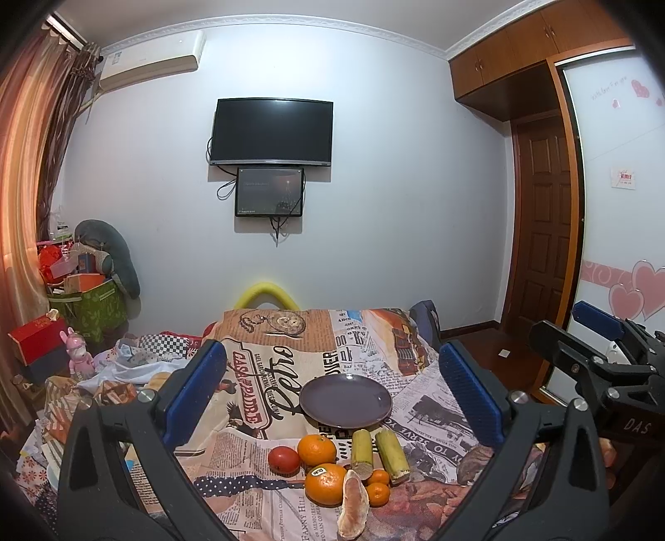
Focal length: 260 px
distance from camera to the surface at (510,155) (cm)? 178.9 cm.
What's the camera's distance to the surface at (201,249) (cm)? 140.9 cm.
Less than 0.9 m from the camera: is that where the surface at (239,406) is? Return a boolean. True
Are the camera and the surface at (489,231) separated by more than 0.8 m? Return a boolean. True
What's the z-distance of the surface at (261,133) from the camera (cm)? 130.7 cm.
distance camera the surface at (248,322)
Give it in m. 0.757 m.
